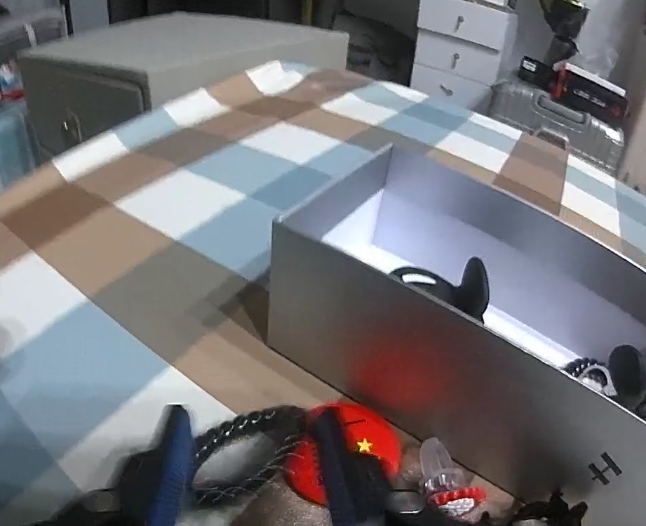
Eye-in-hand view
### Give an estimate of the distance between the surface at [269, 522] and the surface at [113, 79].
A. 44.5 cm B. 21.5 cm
A

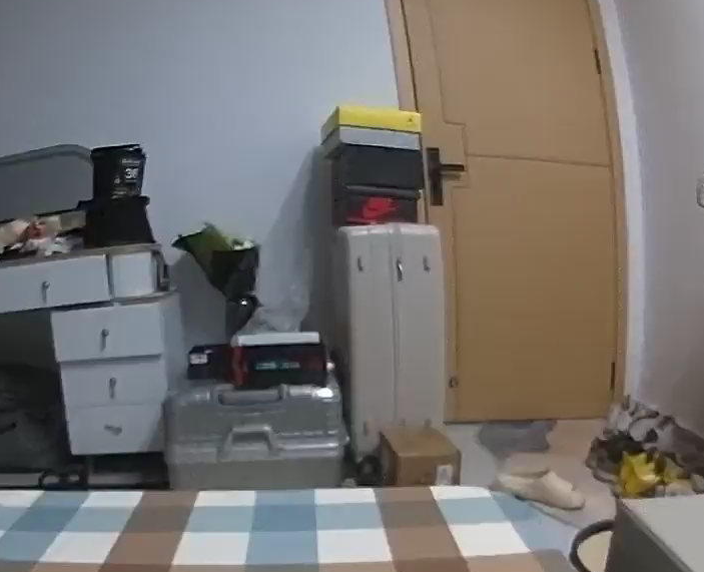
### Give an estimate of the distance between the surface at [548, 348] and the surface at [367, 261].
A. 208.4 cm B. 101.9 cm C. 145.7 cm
B

